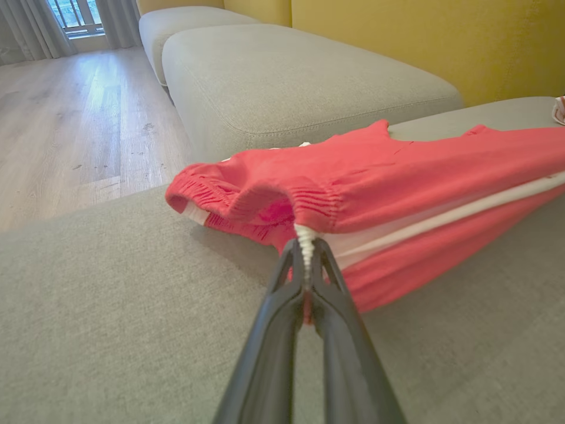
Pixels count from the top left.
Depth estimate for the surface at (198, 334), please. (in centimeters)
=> 15.9
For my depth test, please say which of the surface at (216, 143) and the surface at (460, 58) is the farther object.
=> surface at (460, 58)
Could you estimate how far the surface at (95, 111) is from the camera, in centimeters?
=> 156.0
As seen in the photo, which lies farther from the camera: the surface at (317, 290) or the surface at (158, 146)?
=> surface at (158, 146)
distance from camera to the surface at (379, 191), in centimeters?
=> 12.7
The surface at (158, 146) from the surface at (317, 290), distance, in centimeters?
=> 126.0
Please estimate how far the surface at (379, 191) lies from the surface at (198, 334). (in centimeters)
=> 12.3
